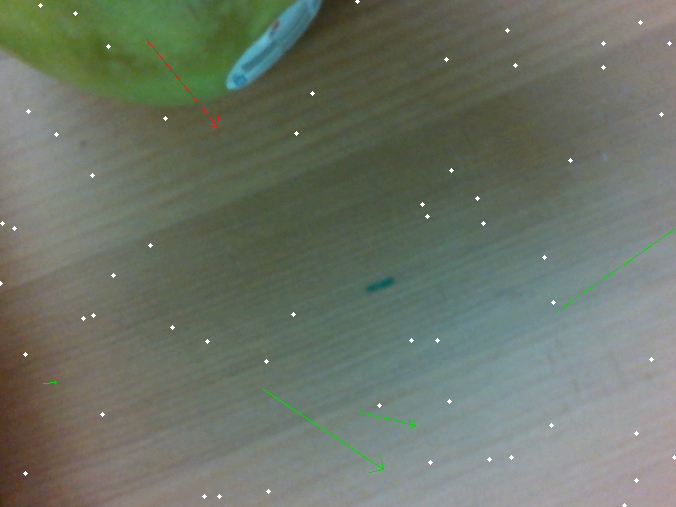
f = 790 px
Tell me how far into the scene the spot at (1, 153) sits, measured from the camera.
around 15.9 cm
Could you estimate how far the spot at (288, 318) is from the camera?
around 15.0 cm
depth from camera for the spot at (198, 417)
around 15.0 cm
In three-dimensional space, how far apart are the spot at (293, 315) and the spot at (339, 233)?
around 1.8 cm
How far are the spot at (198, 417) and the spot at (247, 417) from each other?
around 0.9 cm
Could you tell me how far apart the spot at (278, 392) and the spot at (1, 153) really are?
around 7.2 cm
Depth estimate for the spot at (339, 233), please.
around 15.1 cm
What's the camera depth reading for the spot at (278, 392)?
around 14.9 cm
